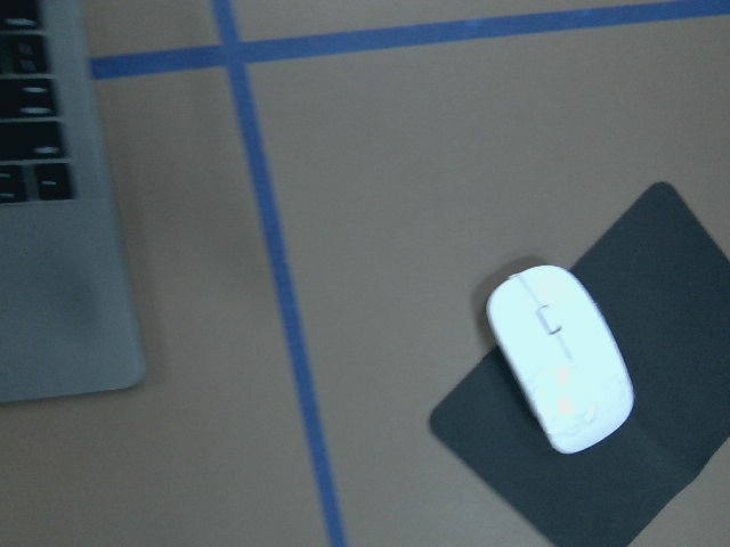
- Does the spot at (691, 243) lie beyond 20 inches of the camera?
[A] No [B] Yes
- [A] No
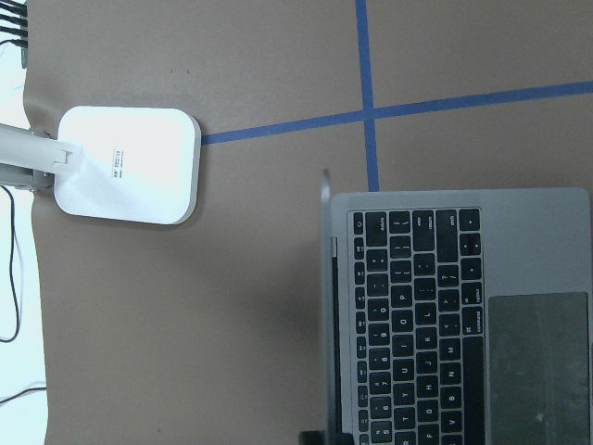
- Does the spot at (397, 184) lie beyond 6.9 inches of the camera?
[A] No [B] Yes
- [B] Yes
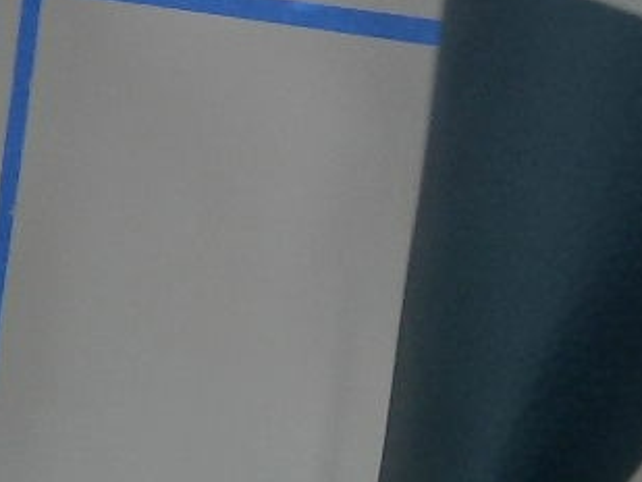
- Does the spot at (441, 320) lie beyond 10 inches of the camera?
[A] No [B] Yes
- [A] No
